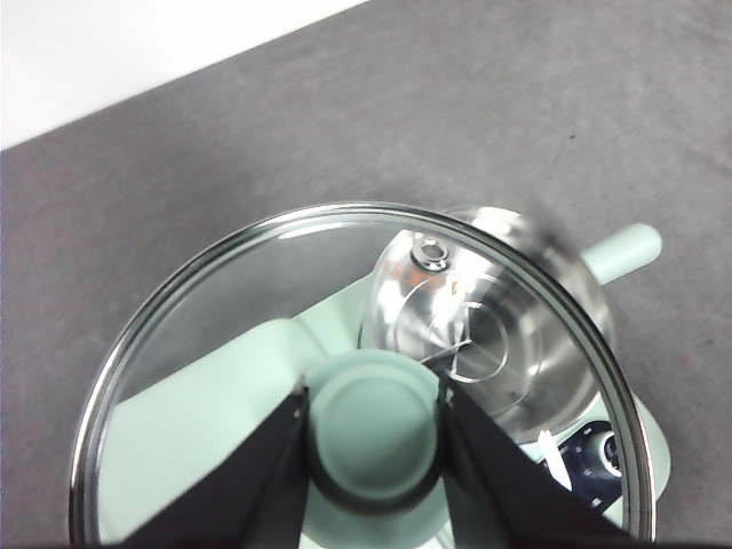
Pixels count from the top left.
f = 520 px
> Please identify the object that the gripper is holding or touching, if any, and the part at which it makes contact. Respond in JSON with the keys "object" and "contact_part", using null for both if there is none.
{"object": "clear lid with a metal rim", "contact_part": "pale green knob"}
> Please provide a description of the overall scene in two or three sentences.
A dark gripper holds a clear, metal-rimmed lid by its pale green knob in the foreground. Beneath and beyond the lid are a shiny metal bowl-shaped vessel and several pale green forms, including a rounded handle-like piece. These rest on a grey surface, with a white area visible in the upper left corner.
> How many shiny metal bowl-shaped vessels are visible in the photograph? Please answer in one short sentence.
There is one shiny metal bowl-shaped vessel.
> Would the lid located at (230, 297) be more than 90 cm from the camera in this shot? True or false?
false
